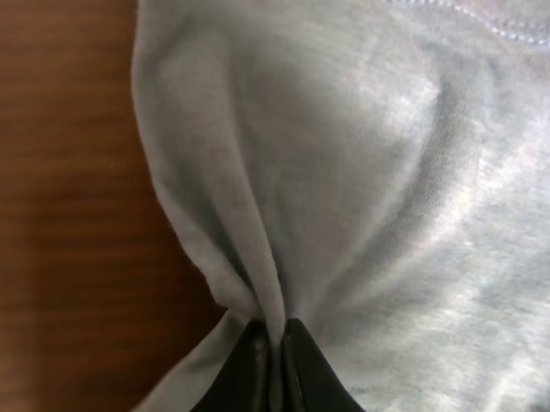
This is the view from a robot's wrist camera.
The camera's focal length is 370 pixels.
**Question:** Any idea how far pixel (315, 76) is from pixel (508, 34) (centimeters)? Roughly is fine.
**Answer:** 7 centimeters

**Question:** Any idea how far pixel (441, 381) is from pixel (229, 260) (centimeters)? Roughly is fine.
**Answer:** 7 centimeters

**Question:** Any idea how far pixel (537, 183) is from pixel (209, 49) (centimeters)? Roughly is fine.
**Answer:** 11 centimeters

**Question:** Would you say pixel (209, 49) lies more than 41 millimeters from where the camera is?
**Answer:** yes

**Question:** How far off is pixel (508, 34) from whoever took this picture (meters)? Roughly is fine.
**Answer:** 0.12 meters

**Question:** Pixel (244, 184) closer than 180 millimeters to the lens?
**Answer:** yes

